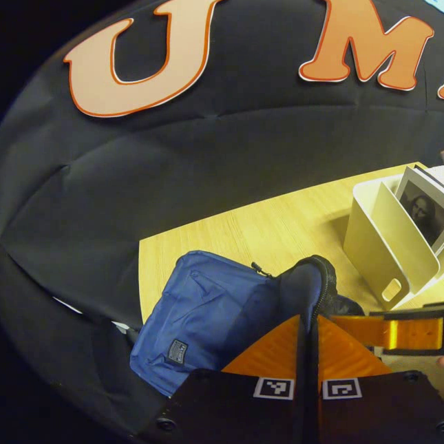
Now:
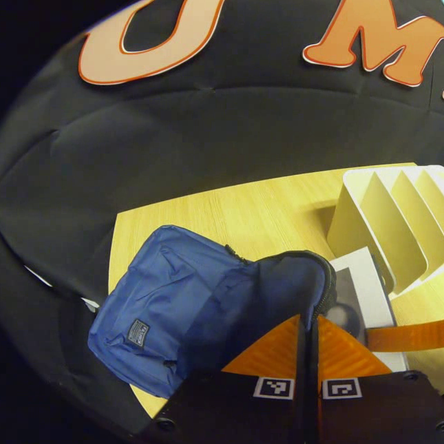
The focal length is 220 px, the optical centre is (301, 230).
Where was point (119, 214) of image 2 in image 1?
[141, 241]
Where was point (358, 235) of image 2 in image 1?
[371, 243]
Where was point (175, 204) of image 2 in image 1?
[194, 228]
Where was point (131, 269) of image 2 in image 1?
[165, 294]
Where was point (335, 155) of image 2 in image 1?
[342, 166]
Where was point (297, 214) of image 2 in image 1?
[312, 227]
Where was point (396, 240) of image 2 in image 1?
[407, 243]
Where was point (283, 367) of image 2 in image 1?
on the gripper
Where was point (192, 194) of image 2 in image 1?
[210, 216]
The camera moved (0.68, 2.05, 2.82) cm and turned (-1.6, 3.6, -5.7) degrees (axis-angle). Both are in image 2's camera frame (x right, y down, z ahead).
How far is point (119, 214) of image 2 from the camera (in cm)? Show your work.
Same point in image 1: (141, 241)
Lens distortion: too large to triangulate
Depth ≈ 44.0 cm
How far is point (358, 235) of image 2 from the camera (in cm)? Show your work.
Same point in image 1: (371, 243)
Lens distortion: small
Corrected for the turn = (371, 243) rotated by (1.6, -3.6, 5.7) degrees = (355, 243)
Parallax in y = 243 - 235 = 8 px, too small to triangulate
Depth ≈ 36.8 cm
